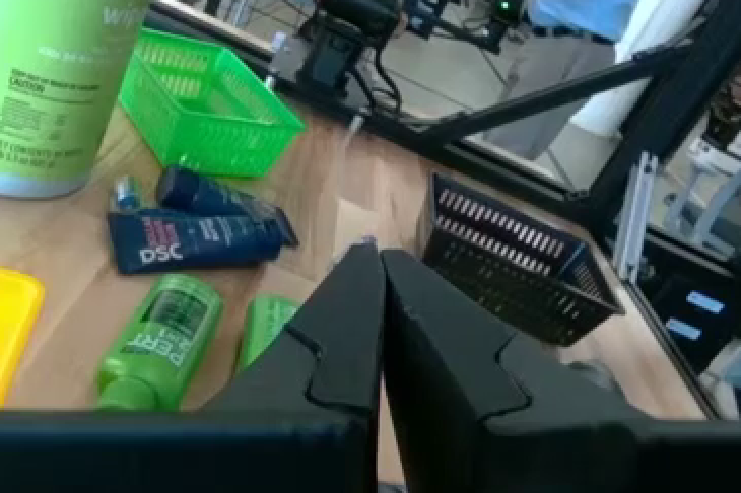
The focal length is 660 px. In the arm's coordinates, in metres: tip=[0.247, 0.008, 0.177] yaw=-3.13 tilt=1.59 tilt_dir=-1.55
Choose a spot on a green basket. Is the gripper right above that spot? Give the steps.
Green basket: at (216, 124)
Where the gripper would land: below the image
Gap right in the image: about -0.050 m
Gap up in the image: about 0.373 m
Image right, in the arm's axes = (cos(yaw), sin(yaw)) = (cos(-3.13), sin(-3.13)) = (-1.000, -0.012)
Image up, in the arm's axes = (-sin(yaw), cos(yaw)) = (0.012, -1.000)
Move = gap right * image right + gap up * image up = -0.050 * (-1.000, -0.012) + 0.373 * (0.012, -1.000) = (0.054, -0.372) m
Goal = tip + move = (0.247, 0.008) + (0.054, -0.372) = (0.301, -0.364) m
Distance to move = sqrt(0.054^2 + (-0.372)^2) = 0.376 m
Lined up (within 0.02 m)? 0.376 >= 0.02, so no
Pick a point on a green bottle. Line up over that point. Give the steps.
Green bottle: at (157, 351)
Where the gripper would land: below the image
Gap right in the image: about -0.027 m
Gap up in the image: about 0.155 m
Image right, in the arm's axes = (cos(yaw), sin(yaw)) = (cos(-3.13), sin(-3.13)) = (-1.000, -0.012)
Image up, in the arm's axes = (-sin(yaw), cos(yaw)) = (0.012, -1.000)
Move = gap right * image right + gap up * image up = -0.027 * (-1.000, -0.012) + 0.155 * (0.012, -1.000) = (0.029, -0.155) m
Goal = tip + move = (0.247, 0.008) + (0.029, -0.155) = (0.276, -0.147) m
Distance to move = sqrt(0.029^2 + (-0.155)^2) = 0.158 m
Already lined up (within 0.02 m)? 0.158 >= 0.02, so no
